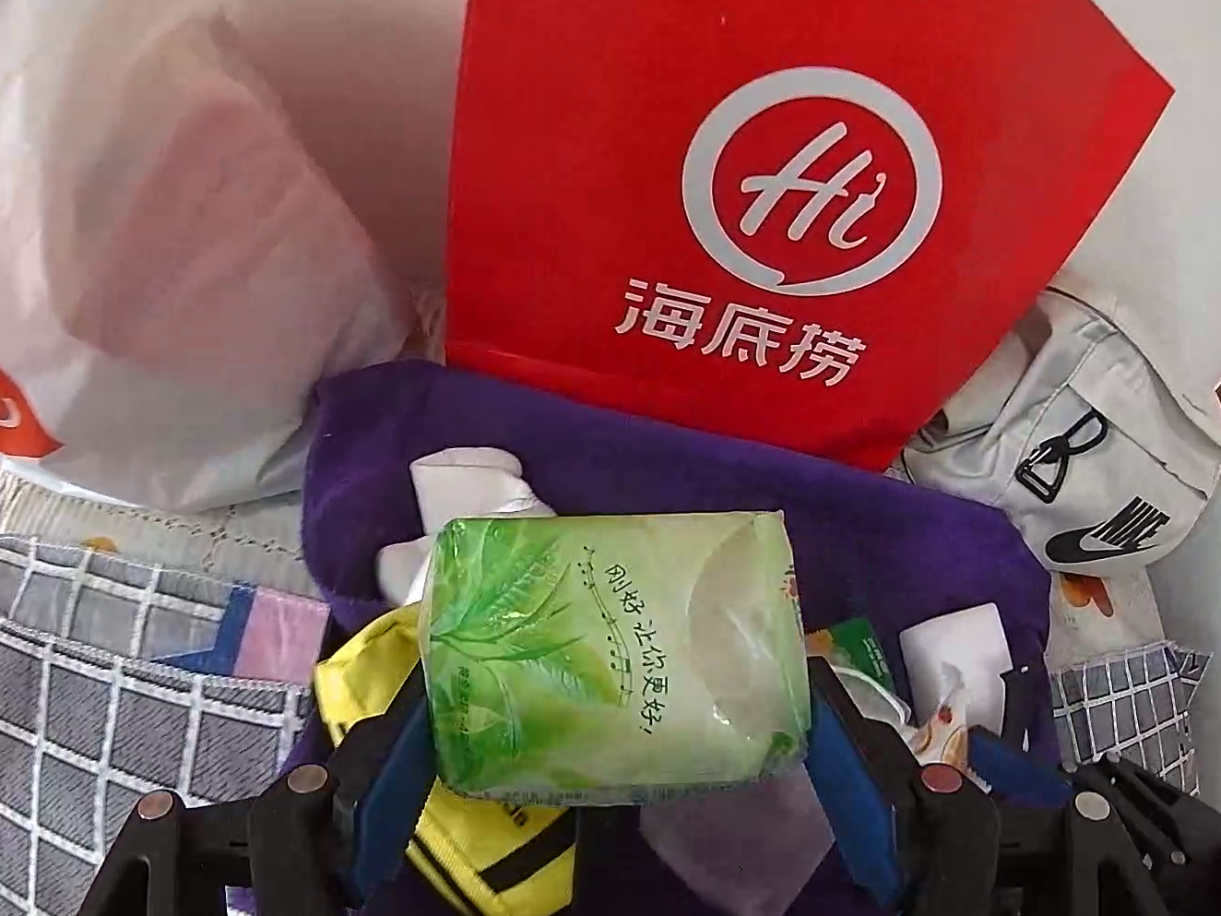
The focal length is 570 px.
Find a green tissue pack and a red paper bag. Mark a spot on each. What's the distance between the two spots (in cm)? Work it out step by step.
Green tissue pack: at (619, 658), depth ≈ 9.9 cm
Red paper bag: at (782, 141), depth ≈ 13.5 cm
Difference in the image plane ≈ 14.4 cm
Depth difference = 13.5 - 9.9 = 3.6 cm
Straight-line distance = √(difference in the image plane² + depth difference²) = √(14.4² + 3.6²) = 14.8 cm
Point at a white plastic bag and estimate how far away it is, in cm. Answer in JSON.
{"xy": [162, 320], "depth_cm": 10.9}
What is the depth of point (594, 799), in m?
0.100
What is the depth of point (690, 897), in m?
0.174
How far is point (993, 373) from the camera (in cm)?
25.2
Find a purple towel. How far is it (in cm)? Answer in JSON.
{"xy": [895, 553], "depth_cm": 27.4}
